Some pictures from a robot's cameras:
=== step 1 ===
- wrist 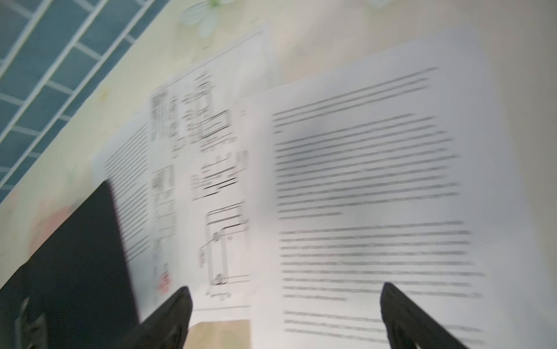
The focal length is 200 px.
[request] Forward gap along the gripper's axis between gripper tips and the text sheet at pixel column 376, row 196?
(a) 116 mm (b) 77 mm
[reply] b
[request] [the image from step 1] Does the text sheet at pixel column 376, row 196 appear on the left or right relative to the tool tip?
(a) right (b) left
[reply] a
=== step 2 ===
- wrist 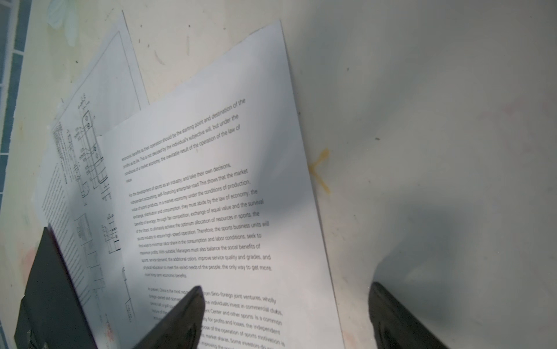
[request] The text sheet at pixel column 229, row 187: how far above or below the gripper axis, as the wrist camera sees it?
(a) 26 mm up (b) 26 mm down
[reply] a
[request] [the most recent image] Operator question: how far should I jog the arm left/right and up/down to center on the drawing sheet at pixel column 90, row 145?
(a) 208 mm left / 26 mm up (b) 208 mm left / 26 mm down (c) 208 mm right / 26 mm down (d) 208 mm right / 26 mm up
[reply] a
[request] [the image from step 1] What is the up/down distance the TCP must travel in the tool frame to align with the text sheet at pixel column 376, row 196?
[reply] 5 mm up
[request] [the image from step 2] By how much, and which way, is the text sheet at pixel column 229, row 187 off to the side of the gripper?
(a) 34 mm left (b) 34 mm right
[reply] a
